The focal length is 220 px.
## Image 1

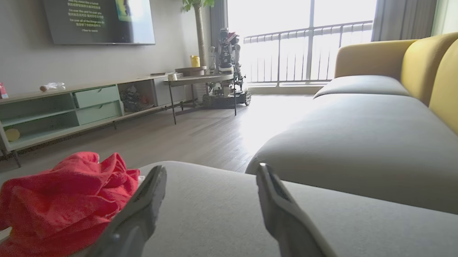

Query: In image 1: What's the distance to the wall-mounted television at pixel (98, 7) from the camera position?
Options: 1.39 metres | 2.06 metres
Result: 2.06 metres
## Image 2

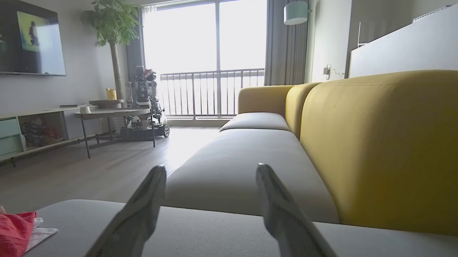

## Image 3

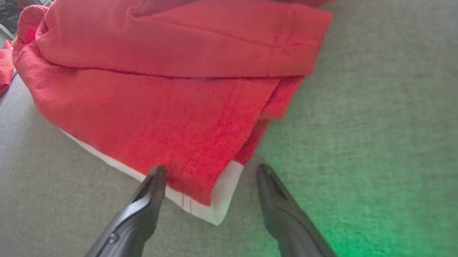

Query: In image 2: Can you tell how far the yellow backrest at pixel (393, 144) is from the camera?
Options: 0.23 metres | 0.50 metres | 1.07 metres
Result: 0.50 metres
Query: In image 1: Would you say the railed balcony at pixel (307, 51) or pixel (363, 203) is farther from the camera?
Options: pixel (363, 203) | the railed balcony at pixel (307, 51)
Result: the railed balcony at pixel (307, 51)
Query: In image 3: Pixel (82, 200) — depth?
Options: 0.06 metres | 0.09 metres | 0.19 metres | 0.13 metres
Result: 0.13 metres
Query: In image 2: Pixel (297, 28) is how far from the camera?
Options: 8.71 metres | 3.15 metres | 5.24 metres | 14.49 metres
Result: 3.15 metres
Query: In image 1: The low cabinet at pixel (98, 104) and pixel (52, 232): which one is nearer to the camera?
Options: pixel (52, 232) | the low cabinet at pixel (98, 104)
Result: pixel (52, 232)
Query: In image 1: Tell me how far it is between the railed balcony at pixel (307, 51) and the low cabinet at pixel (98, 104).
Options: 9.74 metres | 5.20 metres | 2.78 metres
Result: 2.78 metres
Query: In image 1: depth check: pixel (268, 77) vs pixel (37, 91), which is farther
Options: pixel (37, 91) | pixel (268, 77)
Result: pixel (268, 77)
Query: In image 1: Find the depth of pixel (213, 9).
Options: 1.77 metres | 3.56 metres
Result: 3.56 metres
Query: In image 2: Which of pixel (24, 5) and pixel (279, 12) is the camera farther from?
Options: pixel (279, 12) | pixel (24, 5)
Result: pixel (279, 12)
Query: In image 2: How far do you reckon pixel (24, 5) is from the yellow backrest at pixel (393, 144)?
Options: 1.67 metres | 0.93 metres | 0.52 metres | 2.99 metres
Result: 2.99 metres
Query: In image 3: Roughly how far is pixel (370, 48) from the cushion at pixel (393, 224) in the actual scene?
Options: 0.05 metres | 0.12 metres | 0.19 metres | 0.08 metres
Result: 0.08 metres
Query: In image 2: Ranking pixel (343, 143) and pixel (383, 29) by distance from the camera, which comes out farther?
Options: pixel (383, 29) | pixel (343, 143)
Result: pixel (383, 29)
